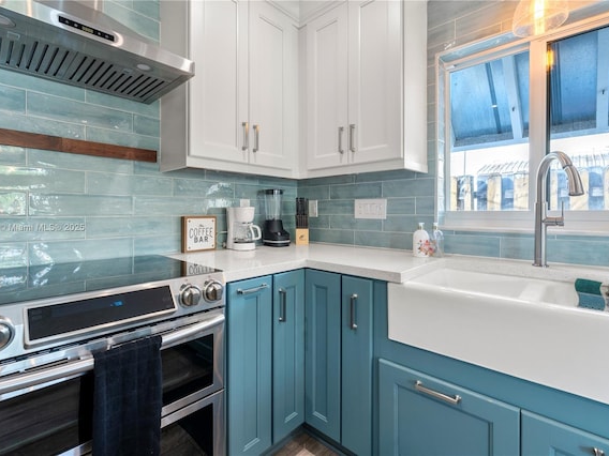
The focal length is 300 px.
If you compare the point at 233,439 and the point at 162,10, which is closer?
the point at 233,439

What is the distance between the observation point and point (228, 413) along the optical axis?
4.02ft

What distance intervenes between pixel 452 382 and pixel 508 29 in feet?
5.45

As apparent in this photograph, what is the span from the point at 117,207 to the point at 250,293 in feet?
2.70

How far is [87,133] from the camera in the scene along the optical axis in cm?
138

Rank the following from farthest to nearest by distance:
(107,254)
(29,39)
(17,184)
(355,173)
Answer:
1. (355,173)
2. (107,254)
3. (17,184)
4. (29,39)

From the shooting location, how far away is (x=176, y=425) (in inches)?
41.7

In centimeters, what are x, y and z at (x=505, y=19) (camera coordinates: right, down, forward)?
(99, -103, 155)

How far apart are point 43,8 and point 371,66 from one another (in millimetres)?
1392

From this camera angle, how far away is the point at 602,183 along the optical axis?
1.41 metres

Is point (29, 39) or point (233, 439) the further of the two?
point (233, 439)

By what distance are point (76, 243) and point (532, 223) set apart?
7.10 feet

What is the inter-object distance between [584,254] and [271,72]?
1804 mm

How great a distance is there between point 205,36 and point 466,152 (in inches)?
60.8

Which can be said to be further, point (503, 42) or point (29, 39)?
point (503, 42)

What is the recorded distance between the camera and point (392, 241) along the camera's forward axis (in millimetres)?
1899

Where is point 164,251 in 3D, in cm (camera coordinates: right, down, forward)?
(-77, 13, 163)

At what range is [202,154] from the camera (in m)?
1.46

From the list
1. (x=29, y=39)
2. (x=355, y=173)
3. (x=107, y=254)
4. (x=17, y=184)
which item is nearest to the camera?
(x=29, y=39)

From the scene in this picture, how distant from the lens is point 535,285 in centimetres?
134

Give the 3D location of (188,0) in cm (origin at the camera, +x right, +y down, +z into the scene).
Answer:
(-55, -107, 141)

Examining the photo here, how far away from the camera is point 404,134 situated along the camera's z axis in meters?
1.57

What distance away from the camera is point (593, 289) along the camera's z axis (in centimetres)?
118
